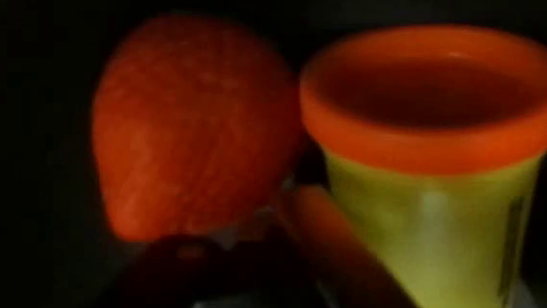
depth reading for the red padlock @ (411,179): can't see any red padlock
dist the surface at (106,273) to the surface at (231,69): 7 cm
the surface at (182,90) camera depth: 13 cm
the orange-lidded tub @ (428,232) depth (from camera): 13 cm
